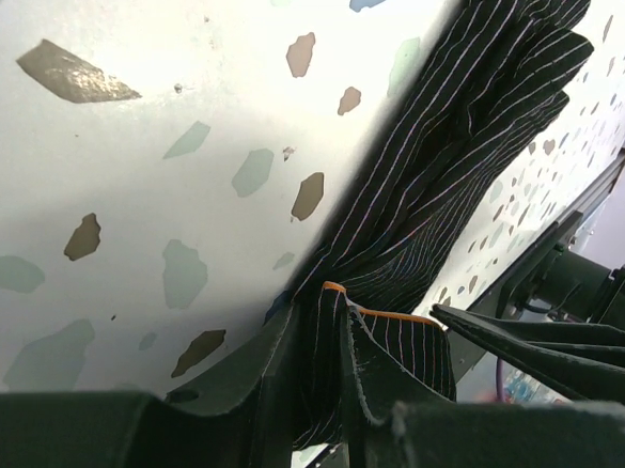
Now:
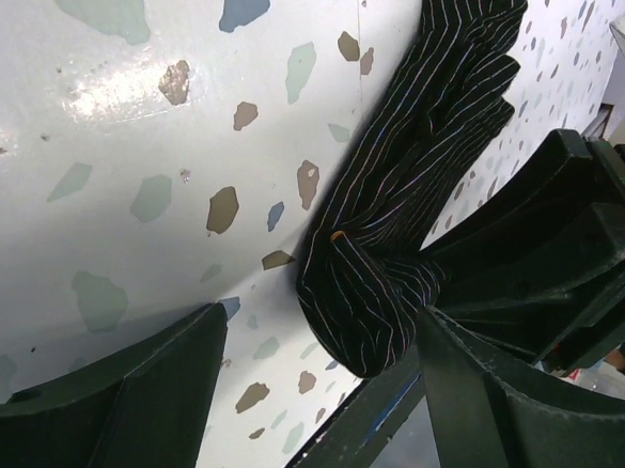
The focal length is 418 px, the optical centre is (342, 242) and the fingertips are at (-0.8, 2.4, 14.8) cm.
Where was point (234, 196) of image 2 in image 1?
[322, 183]
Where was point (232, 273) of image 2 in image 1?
[300, 264]
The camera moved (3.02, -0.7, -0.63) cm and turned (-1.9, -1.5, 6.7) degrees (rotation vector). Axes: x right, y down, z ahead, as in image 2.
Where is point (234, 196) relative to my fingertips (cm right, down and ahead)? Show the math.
Match in image 1: (322, 183)
Lens distortion: small
With the camera's turn undone = (322, 183) rotated by (1.9, 1.5, -6.7) degrees = (325, 171)
Shift in x = 325 - 234 = 91 px
Pixels from centre = 325 - 342 = -17 px
Depth = (focal length * move right - pixels from centre * move ahead) / shift = (418 * 3.02 - (-17) * (-0.63)) / 91 = (1262.36 - 10.71) / 91 = 1251.65 / 91 = 13.8 cm
Right of the camera = (x - centre x) * depth / focal length = (234 - 342) * 13.8 / 418 = -3.6 cm
Down from the camera = (y - centre y) * depth / focal length = (196 - 242) * 13.8 / 418 = -1.5 cm
From the fingertips = (right, down, depth) - fingertips = (-3.6, -1.5, 13.8) - (-0.8, 2.4, 14.8) = (-2.8, -3.9, -1.0) cm
Between the fingers? no
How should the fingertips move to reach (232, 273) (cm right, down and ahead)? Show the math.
Match in image 1: (300, 264)
Lens distortion: small
With the camera's turn undone = (300, 264) rotated by (1.9, 1.5, -6.7) degrees = (313, 254)
Shift in x = 313 - 232 = 81 px
Pixels from centre = 313 - 342 = -29 px
Depth = (focal length * move right - pixels from centre * move ahead) / shift = (418 * 3.02 - (-29) * (-0.63)) / 81 = (1262.36 - 18.27) / 81 = 1244.09 / 81 = 15.4 cm
Right of the camera = (x - centre x) * depth / focal length = (232 - 342) * 15.4 / 418 = -4.1 cm
Down from the camera = (y - centre y) * depth / focal length = (273 - 242) * 15.4 / 418 = 1.1 cm
From the fingertips = (right, down, depth) - fingertips = (-4.1, 1.1, 15.4) - (-0.8, 2.4, 14.8) = (-3.3, -1.3, 0.6) cm
Between the fingers? maybe
